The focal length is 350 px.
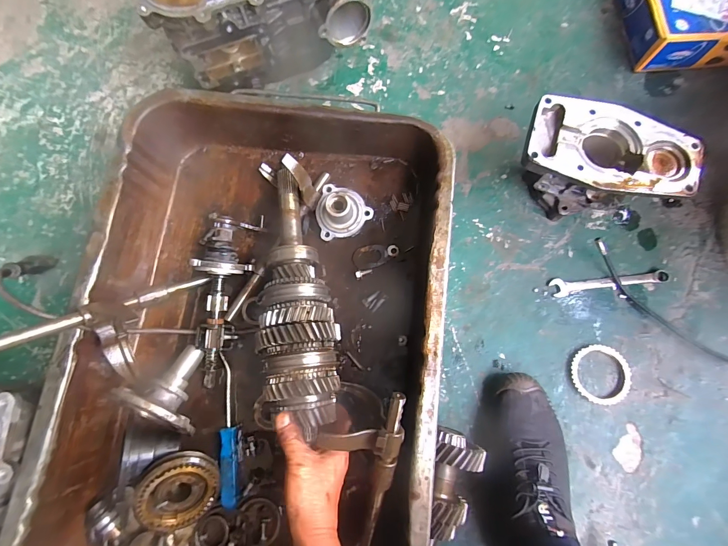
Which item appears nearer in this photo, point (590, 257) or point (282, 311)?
point (282, 311)

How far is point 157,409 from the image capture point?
0.389 m

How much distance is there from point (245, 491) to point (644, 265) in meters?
0.640

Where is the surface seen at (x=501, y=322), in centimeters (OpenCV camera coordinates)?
(19.8, 7.1, 49.8)

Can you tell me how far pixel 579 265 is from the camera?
508 millimetres

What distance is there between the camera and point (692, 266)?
0.496 metres

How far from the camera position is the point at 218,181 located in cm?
54.0

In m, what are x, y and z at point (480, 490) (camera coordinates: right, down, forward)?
(0.147, 0.273, 0.434)

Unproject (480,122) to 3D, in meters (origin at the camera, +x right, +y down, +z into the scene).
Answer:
(0.194, -0.250, 0.574)

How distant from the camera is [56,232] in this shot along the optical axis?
0.537 metres

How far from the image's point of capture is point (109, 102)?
1.902ft

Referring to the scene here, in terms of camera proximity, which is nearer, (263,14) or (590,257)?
(263,14)

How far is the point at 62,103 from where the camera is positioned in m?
0.581

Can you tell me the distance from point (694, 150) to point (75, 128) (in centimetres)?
89.0

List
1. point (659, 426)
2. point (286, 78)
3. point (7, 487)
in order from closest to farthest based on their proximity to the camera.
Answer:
point (7, 487) < point (659, 426) < point (286, 78)

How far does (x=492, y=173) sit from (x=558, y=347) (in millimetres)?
276

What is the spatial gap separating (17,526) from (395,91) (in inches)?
28.86

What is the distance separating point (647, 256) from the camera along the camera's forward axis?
503 millimetres

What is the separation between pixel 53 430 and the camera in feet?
1.262

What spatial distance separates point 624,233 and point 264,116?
0.542m

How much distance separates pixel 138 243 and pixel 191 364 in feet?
0.607

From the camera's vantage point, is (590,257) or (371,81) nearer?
(590,257)

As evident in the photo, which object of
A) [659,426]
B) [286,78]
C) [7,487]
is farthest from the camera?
[286,78]
